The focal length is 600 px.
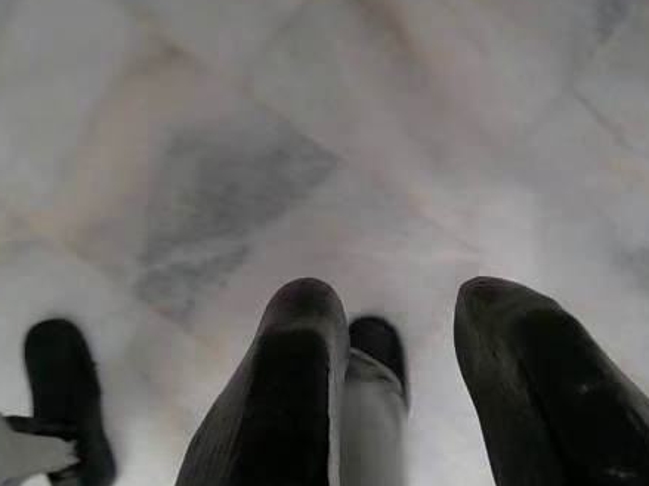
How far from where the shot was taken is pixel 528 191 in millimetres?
620

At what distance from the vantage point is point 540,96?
24.47 inches

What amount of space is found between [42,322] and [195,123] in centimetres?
27.7

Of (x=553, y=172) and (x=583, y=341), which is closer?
(x=583, y=341)

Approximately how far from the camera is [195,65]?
2.167 ft

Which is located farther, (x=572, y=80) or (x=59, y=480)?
(x=572, y=80)

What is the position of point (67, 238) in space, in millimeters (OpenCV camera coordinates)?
(-285, -5, 669)

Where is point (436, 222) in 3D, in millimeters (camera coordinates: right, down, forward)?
(118, -21, 627)

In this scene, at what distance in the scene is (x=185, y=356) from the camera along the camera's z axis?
0.652 metres

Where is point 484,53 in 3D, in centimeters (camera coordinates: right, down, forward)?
(16.8, -19.9, 62.8)

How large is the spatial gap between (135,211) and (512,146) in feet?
1.350

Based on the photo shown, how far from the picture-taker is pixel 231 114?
65.4 centimetres

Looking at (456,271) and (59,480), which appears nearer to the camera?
(59,480)

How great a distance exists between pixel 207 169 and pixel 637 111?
1.498ft

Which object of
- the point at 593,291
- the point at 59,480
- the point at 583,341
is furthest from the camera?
the point at 593,291

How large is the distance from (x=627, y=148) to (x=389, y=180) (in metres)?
0.248

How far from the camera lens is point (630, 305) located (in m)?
0.609

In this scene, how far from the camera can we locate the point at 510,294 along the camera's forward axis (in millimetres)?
85

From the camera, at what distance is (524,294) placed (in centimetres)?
8.5

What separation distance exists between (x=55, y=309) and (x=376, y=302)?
35.6cm

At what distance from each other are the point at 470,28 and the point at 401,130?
0.129 metres

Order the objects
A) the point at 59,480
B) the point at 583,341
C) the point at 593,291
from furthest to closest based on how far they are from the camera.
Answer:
the point at 593,291 > the point at 59,480 > the point at 583,341

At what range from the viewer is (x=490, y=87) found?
0.627 metres
